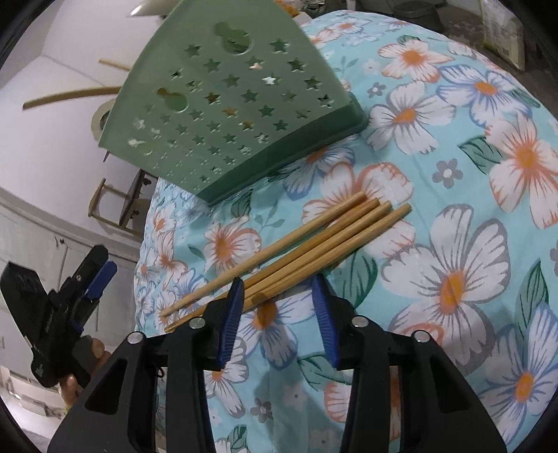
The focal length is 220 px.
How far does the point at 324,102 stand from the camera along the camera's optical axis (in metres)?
0.12

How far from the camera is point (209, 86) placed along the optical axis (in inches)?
4.25

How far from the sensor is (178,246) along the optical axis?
20.8cm

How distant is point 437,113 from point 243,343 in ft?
0.65

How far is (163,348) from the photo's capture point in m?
0.06

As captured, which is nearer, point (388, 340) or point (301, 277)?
point (388, 340)

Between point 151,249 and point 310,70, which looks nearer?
point 310,70

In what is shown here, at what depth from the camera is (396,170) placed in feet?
0.35

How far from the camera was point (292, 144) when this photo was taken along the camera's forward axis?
15.5 centimetres

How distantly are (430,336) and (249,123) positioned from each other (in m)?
0.16

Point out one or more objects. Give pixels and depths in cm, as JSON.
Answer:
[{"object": "floral tablecloth", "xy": [453, 265], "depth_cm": 7.2}]

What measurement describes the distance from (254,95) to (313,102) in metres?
0.04

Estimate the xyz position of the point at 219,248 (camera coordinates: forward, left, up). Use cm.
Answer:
(17.5, 4.8, -1.5)

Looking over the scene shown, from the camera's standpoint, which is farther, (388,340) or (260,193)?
(260,193)

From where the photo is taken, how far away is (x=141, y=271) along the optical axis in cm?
27.0

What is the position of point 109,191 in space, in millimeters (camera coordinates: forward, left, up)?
(1404, 1426, 330)

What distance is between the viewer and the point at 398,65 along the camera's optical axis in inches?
4.46

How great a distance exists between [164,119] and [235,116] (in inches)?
2.11
